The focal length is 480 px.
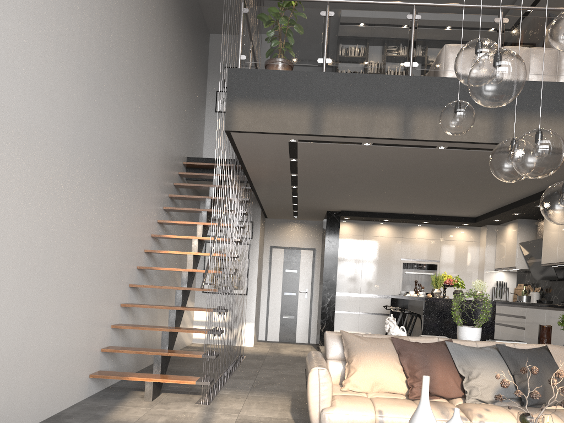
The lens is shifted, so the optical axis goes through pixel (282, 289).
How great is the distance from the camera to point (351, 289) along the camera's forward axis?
9309 millimetres

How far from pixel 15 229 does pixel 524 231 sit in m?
7.58

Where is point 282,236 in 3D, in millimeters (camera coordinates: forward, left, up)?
(10419, -6, 1167)

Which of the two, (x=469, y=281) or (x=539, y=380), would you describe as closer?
(x=539, y=380)

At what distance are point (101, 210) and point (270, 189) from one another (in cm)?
310

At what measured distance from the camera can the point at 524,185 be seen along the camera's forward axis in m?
6.13

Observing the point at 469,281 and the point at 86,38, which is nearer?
the point at 86,38

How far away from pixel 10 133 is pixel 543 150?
321 cm

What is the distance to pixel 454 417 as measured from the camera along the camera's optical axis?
2570 millimetres

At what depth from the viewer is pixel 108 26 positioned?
466 centimetres

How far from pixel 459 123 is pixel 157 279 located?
5.01m

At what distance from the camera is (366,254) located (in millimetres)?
9294

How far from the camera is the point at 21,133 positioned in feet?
11.0

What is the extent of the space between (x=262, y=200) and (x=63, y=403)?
16.6 ft

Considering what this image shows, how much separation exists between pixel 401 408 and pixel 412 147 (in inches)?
107

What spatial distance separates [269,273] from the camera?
34.2ft

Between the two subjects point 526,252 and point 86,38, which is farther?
point 526,252

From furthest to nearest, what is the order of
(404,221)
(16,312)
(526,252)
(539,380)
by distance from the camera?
(404,221), (526,252), (539,380), (16,312)

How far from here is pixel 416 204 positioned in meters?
7.86

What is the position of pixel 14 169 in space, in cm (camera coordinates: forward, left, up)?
(328, 182, 82)

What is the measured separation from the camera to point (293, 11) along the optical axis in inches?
184

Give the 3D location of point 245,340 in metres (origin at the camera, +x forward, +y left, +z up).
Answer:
(9.25, 0.69, -0.97)

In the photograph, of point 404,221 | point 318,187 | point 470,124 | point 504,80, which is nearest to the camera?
point 504,80
